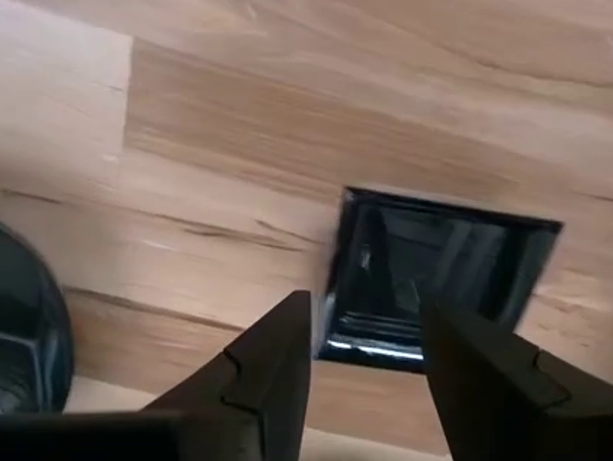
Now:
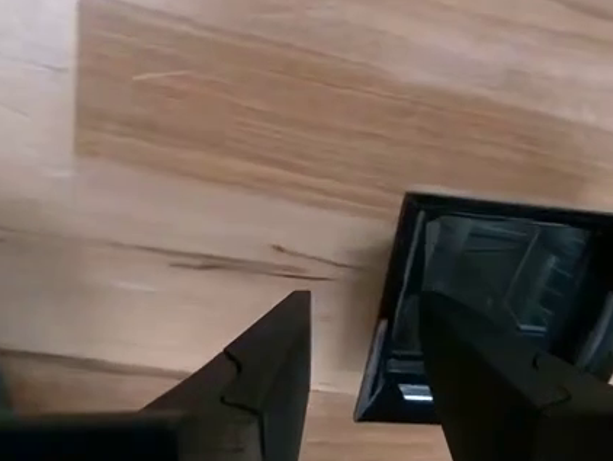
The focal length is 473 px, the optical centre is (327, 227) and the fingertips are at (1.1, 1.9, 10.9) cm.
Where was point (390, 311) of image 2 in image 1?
[340, 279]
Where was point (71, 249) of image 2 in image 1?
[114, 214]
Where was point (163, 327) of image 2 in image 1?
[176, 278]
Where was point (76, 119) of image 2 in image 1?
[125, 123]
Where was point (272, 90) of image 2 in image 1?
[260, 110]
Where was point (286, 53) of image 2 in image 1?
[272, 85]
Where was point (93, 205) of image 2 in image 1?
[132, 183]
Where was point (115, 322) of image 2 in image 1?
[141, 271]
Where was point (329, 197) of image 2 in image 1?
[299, 188]
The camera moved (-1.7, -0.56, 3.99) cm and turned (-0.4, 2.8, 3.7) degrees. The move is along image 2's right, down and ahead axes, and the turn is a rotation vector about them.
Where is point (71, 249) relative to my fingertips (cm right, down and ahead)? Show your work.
In image 1: (114, 214)
Lens distortion: small
With the camera's turn undone = (114, 214) rotated by (0.4, -2.8, -3.7) degrees = (85, 225)
Shift in y = 225 - 249 = -24 px
Pixels from centre = 225 - 227 = -2 px
Depth = (focal length * move down - pixels from centre * move ahead) / shift = (473 * (-0.56) - (-2) * 3.99) / (-24) = (-264.88 - (-7.98)) / (-24) = -256.9 / (-24) = 10.7 cm
Right of the camera = (x - centre x) * depth / focal length = (71 - 327) * 10.7 / 473 = -5.8 cm
Down from the camera = (y - centre y) * depth / focal length = (249 - 227) * 10.7 / 473 = 0.5 cm
Offset = (right, down, depth) - fingertips = (-5.8, 0.5, 10.7) - (1.1, 1.9, 10.9) = (-6.9, -1.4, -0.2) cm
Between the fingers? no
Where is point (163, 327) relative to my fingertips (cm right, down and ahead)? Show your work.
In image 1: (176, 278)
Lens distortion: small
With the camera's turn undone = (176, 278) rotated by (0.4, -2.8, -3.7) degrees = (154, 286)
Shift in y = 286 - 327 = -41 px
Pixels from centre = 286 - 227 = 59 px
Depth = (focal length * move down - pixels from centre * move ahead) / shift = (473 * (-0.56) - 59 * 3.99) / (-41) = (-264.88 - 235.41) / (-41) = -500.29 / (-41) = 12.2 cm
Right of the camera = (x - centre x) * depth / focal length = (163 - 327) * 12.2 / 473 = -4.2 cm
Down from the camera = (y - centre y) * depth / focal length = (327 - 227) * 12.2 / 473 = 2.6 cm
Offset = (right, down, depth) - fingertips = (-4.2, 2.6, 12.2) - (1.1, 1.9, 10.9) = (-5.3, 0.7, 1.3) cm
Between the fingers? no
